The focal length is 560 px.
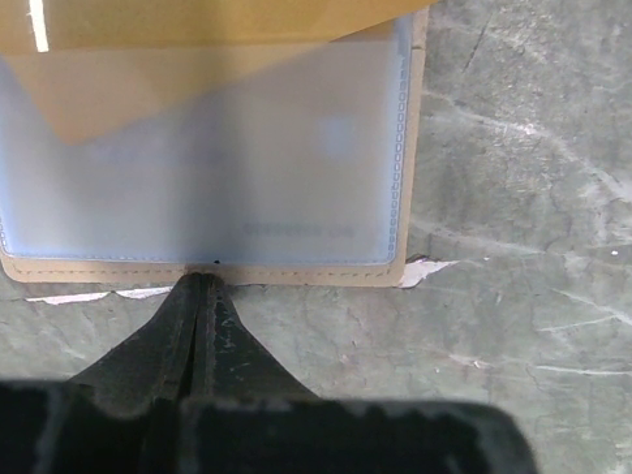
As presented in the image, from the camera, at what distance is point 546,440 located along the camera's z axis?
180 millimetres

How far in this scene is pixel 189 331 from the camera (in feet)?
0.33

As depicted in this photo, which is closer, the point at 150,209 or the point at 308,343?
the point at 150,209

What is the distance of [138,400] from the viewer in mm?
69

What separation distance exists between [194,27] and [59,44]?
2.8cm

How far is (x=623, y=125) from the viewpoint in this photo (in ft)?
0.43

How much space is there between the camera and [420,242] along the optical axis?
14.5cm

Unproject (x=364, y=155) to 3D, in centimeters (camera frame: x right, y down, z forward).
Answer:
(1.0, -1.7, 12.2)

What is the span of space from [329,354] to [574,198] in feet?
0.24

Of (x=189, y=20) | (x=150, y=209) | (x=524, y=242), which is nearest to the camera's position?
(x=189, y=20)

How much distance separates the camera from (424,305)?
0.15 metres

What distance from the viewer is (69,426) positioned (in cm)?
3.4

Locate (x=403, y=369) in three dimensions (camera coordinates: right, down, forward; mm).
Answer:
(24, 37, 165)

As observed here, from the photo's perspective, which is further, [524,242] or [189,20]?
[524,242]

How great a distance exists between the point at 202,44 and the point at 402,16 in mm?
39

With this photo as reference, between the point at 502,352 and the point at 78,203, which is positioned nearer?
the point at 78,203

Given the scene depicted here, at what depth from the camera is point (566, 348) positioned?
162 mm

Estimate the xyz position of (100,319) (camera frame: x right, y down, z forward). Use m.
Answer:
(-0.061, 0.024, 0.154)

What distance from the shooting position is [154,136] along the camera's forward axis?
0.12m

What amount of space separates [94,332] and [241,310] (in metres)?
0.04

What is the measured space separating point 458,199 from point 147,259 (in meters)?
0.07

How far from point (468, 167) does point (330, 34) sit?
0.05 meters

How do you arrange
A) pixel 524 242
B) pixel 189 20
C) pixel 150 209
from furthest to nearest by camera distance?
pixel 524 242 > pixel 150 209 > pixel 189 20
